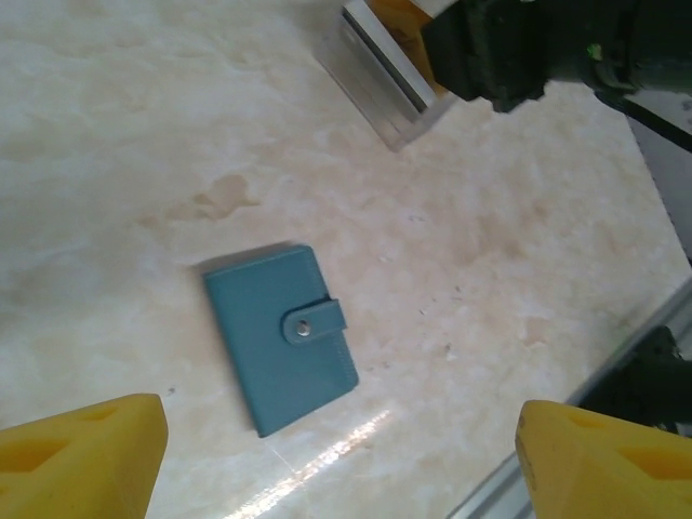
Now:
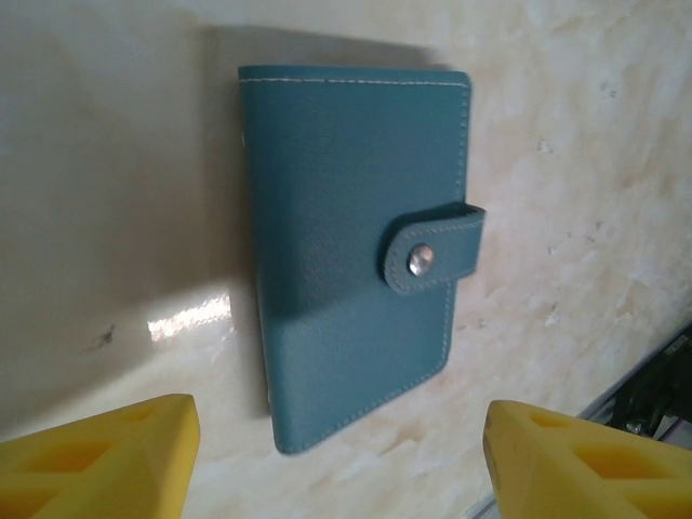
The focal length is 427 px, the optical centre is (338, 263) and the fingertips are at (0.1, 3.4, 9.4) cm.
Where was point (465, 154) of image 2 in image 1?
[320, 277]
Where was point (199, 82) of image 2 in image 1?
[189, 284]
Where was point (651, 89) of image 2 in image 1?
[453, 207]
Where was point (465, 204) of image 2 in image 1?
[328, 298]
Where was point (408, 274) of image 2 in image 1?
[298, 336]
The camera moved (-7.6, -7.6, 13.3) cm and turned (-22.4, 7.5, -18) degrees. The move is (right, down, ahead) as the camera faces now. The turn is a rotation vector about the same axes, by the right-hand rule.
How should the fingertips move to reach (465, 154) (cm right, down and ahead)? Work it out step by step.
Same point in image 1: (320, 277)
Lens distortion: small
Without the rotation = (320, 277) rotated by (22.4, -7.5, 18) degrees = (284, 88)
Shift in x = 284 - 465 = -181 px
Pixels from centre = 284 - 338 = -54 px
Depth = (focal length * move right - pixels from centre * move ahead) / shift = (427 * (-7.6) - (-54) * 13.3) / (-181) = (-3245.2 - (-718.2)) / (-181) = -2527 / (-181) = 14.0 cm
Right of the camera = (x - centre x) * depth / focal length = (465 - 338) * 14.0 / 427 = 4.2 cm
Down from the camera = (y - centre y) * depth / focal length = (154 - 263) * 14.0 / 427 = -3.6 cm
Offset = (right, down, depth) - fingertips = (4.2, -3.6, 14.0) - (0.1, 3.4, 9.4) = (4.1, -7.0, 4.6) cm
If I closed now, would that point be between the fingertips? no
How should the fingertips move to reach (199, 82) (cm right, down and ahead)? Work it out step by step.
Same point in image 1: (189, 284)
Lens distortion: small
Without the rotation = (189, 284) rotated by (22.4, -7.5, 18) degrees = (137, 44)
Shift in x = 137 - 199 = -62 px
Pixels from centre = 137 - 338 = -201 px
Depth = (focal length * move right - pixels from centre * move ahead) / shift = (427 * (-7.6) - (-201) * 13.3) / (-62) = (-3245.2 - (-2673.3)) / (-62) = -571.9 / (-62) = 9.2 cm
Right of the camera = (x - centre x) * depth / focal length = (199 - 338) * 9.2 / 427 = -3.0 cm
Down from the camera = (y - centre y) * depth / focal length = (82 - 263) * 9.2 / 427 = -3.9 cm
Offset = (right, down, depth) - fingertips = (-3.0, -3.9, 9.2) - (0.1, 3.4, 9.4) = (-3.1, -7.3, -0.2) cm
If I closed now, would that point be between the fingertips? no
